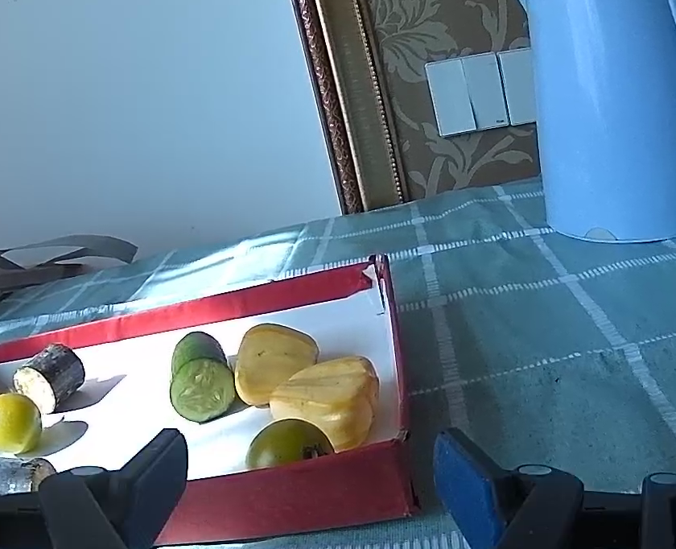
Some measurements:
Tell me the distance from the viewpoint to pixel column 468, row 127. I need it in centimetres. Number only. 69.2
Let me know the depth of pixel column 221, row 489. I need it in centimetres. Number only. 19.4
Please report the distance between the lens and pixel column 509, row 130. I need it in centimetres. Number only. 69.5
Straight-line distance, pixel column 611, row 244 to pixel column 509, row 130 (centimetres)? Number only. 31.9
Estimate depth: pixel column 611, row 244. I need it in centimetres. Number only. 41.4
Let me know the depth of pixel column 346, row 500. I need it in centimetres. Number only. 19.6
